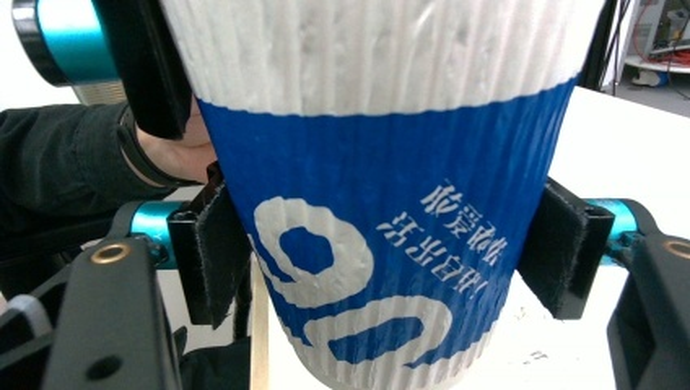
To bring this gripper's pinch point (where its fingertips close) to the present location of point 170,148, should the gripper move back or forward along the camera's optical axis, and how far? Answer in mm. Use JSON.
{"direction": "forward", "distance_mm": 89}

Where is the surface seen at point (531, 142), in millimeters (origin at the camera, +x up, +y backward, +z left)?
(9, -59, -31)

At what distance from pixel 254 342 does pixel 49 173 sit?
0.22 metres

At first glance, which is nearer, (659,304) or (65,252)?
(659,304)

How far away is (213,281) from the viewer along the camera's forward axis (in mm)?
83

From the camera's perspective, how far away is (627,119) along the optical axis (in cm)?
47.3

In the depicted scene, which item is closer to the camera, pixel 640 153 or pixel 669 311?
pixel 669 311

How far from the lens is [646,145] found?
405mm

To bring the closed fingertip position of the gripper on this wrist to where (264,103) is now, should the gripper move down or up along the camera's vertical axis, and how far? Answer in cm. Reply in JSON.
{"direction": "up", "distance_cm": 2.3}

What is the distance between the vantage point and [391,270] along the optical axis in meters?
0.07

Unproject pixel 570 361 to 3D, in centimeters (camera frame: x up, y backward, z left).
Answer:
(-9.8, -20.5, -13.2)

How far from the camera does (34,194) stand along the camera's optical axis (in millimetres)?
300

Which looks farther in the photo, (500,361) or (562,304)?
(500,361)

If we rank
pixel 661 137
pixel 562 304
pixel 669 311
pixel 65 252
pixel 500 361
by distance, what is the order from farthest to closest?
pixel 661 137 > pixel 65 252 > pixel 500 361 > pixel 562 304 > pixel 669 311

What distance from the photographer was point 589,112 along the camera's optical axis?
507 mm

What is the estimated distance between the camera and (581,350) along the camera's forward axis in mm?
210

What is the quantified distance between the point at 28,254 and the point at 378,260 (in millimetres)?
418

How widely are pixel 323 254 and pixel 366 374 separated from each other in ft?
0.12

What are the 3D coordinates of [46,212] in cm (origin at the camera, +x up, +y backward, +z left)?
(-1.6, -31.6, 26.9)

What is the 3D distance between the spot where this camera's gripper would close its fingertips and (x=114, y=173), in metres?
0.23

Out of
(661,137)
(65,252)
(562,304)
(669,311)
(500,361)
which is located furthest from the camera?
(661,137)

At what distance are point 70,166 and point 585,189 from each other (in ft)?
1.51

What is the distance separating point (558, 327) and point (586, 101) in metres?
0.46

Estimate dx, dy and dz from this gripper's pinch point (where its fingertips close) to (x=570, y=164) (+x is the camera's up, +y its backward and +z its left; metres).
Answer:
(0.039, -0.279, -0.243)

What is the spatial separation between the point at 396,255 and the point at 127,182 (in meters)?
0.26

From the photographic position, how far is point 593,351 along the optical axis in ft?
0.68

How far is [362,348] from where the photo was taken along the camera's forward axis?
0.08m
